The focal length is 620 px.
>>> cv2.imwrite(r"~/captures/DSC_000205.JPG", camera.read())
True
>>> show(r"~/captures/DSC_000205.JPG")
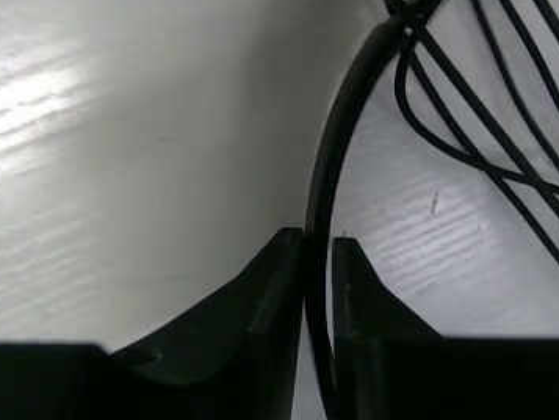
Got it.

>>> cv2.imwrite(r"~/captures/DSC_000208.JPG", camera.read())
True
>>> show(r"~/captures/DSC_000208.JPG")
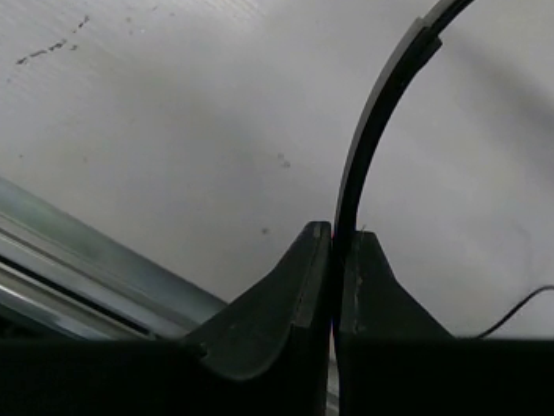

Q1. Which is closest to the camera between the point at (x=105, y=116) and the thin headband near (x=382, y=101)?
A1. thin headband near (x=382, y=101)

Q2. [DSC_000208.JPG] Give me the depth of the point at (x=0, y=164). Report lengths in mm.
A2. 316

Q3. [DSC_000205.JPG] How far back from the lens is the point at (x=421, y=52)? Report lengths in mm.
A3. 148

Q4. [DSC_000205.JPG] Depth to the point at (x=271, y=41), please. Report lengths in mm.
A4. 140

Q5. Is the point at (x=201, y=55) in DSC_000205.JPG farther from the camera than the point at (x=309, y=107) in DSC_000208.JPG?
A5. no

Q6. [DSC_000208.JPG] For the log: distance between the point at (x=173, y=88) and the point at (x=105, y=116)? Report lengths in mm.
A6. 35

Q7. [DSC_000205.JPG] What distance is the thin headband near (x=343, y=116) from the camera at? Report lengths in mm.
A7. 143

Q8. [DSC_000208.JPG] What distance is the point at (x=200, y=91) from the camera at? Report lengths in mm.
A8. 316

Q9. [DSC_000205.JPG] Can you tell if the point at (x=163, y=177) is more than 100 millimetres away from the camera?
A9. yes

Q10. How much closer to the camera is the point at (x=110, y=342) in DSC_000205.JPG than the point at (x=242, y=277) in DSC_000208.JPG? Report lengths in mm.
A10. 196

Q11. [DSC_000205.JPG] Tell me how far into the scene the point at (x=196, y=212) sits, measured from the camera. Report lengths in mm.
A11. 148

